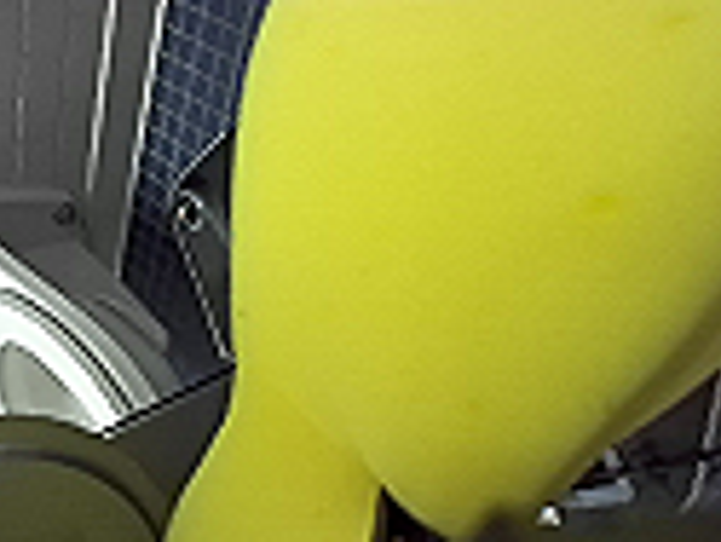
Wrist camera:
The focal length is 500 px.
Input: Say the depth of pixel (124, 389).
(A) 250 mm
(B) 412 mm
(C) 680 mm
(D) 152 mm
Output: C
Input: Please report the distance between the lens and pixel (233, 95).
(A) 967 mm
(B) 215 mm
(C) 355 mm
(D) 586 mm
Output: A
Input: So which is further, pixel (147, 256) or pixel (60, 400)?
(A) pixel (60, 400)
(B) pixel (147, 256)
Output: B
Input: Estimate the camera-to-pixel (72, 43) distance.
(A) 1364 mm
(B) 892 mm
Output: B
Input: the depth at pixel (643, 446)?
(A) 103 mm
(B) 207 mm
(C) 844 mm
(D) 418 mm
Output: D
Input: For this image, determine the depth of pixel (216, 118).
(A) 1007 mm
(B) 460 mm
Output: A
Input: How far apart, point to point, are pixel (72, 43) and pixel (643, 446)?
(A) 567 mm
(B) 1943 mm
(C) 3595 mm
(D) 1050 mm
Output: D
